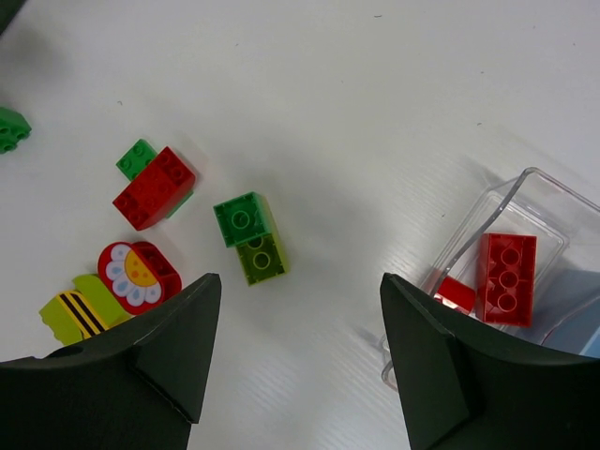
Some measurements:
Prompt: Moving sideways, through which edge could the red block @ column 507, row 255 leave the frame only after the longer trip: right or left?
Response: Left

Prompt: Reading across the image the way English is read, which one comes later, the green brick @ column 245, row 219 or the red block @ column 507, row 255?
Response: The red block

